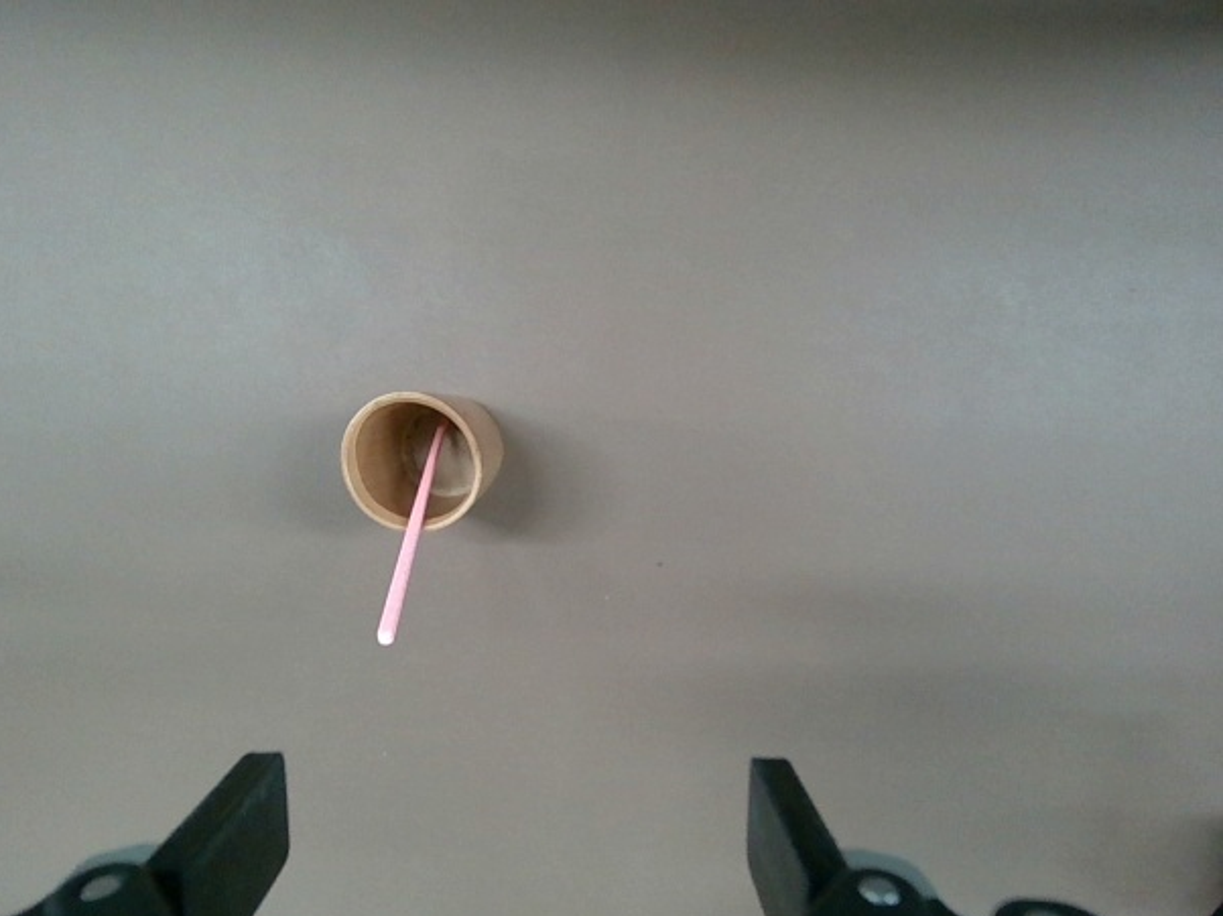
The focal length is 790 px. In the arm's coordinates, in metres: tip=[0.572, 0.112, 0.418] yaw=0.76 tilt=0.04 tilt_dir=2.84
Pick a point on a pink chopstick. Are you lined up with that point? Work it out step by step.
Pink chopstick: pixel (395, 604)
Spot straight below the gripper: (569, 524)
Gap right in the image ≈ -0.085 m
Gap up in the image ≈ -0.016 m
Image right, in the arm's axes = (cos(yaw), sin(yaw)) = (cos(0.76), sin(0.76)) = (0.725, 0.689)
Image up, in the arm's axes = (-sin(yaw), cos(yaw)) = (-0.689, 0.725)
Move = gap right × image right + gap up × image up = -0.085 × (0.725, 0.689) + (-0.016) × (-0.689, 0.725) = (-0.051, -0.070) m
Target = tip + move = (0.572, 0.112) + (-0.051, -0.070) = (0.521, 0.042) m
Length of the move = √((-0.051)² + (-0.070)²) = 0.087 m
Lined up (within 0.02 m)? 0.087 ≥ 0.02, so no
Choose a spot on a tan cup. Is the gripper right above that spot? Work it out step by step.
Tan cup: pixel (391, 435)
Spot straight below the gripper: (569, 524)
Gap right in the image ≈ -0.118 m
Gap up in the image ≈ 0.069 m
Image right, in the arm's axes = (cos(yaw), sin(yaw)) = (cos(0.76), sin(0.76)) = (0.725, 0.689)
Image up, in the arm's axes = (-sin(yaw), cos(yaw)) = (-0.689, 0.725)
Move = gap right × image right + gap up × image up = -0.118 × (0.725, 0.689) + 0.069 × (-0.689, 0.725) = (-0.133, -0.031) m
Target = tip + move = (0.572, 0.112) + (-0.133, -0.031) = (0.439, 0.081) m
Length of the move = √((-0.133)² + (-0.031)²) = 0.137 m
Lined up (within 0.02 m)? 0.137 ≥ 0.02, so no
